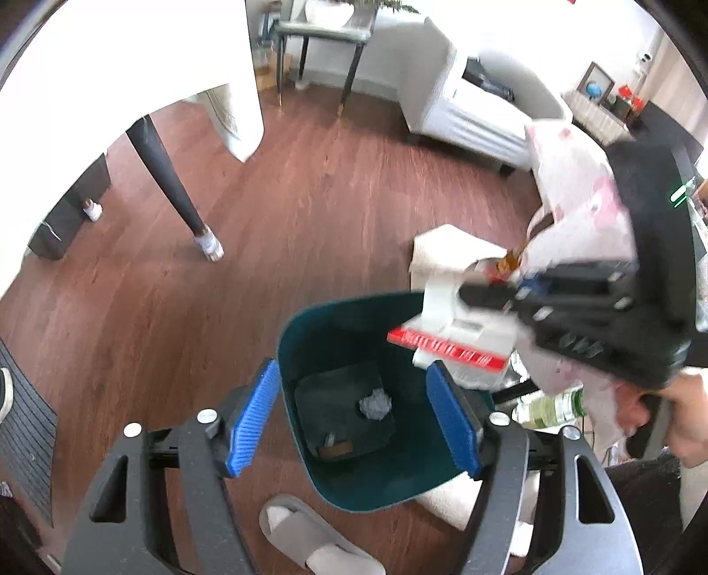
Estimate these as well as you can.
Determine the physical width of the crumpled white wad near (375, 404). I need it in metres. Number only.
0.059
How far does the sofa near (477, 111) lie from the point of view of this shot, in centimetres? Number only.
80.7
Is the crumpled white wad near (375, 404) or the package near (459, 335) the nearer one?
package
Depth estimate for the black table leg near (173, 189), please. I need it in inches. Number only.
15.0
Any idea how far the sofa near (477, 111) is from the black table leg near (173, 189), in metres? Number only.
1.056
